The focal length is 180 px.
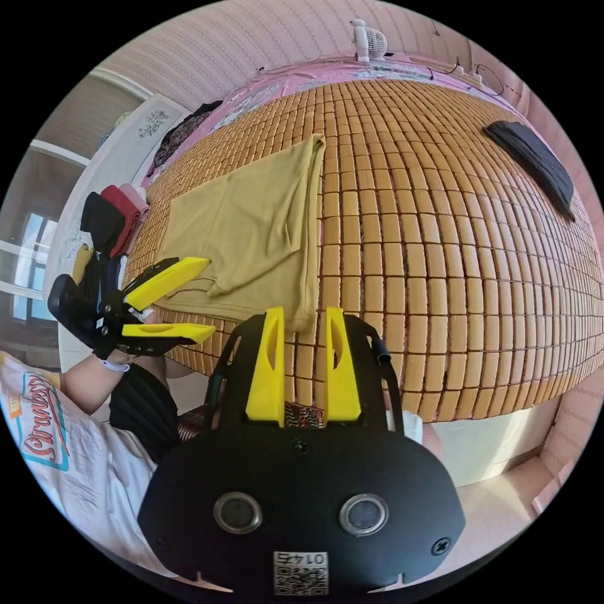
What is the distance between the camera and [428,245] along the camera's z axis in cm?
16.9

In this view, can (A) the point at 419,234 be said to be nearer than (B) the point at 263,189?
Yes

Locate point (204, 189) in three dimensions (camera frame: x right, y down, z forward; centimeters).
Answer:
(-25.3, -30.4, 34.8)

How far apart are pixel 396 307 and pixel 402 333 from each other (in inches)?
1.14

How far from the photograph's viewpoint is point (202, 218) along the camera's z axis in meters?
0.32

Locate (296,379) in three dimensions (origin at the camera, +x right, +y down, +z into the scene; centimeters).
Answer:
(-1.0, 8.9, 21.2)

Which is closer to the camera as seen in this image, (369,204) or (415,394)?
(415,394)

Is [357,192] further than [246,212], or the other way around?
[246,212]

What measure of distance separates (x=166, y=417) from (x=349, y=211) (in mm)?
577

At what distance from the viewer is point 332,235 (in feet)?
0.70

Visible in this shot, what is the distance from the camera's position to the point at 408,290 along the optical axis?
0.579ft

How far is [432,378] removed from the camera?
0.509 ft

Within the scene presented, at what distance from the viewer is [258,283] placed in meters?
0.24

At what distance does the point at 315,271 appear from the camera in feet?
0.71

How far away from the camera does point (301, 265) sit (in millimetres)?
223

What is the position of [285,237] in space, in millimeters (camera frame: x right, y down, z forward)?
(-25, -99, 233)

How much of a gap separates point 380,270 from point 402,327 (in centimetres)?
6.9

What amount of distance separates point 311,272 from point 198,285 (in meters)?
0.22

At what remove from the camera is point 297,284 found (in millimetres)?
222

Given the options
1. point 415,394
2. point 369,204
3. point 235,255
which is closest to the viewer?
point 415,394

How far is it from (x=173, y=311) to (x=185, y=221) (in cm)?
22.8

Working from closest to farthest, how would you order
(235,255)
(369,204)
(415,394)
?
(415,394) → (369,204) → (235,255)

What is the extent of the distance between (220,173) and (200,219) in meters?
0.14
